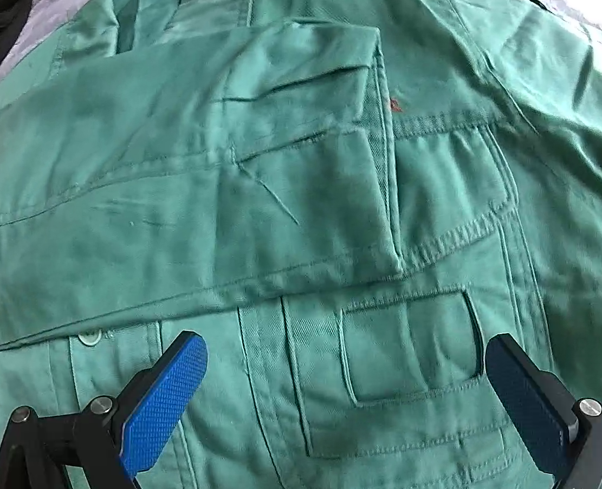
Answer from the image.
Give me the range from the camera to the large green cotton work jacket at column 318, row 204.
Approx. 14.3 centimeters

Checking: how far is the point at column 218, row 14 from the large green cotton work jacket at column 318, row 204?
Approx. 15.2 centimeters

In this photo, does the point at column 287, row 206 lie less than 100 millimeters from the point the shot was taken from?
Nope

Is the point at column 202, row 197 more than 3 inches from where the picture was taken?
Yep

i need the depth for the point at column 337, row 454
Approx. 11.9 centimeters

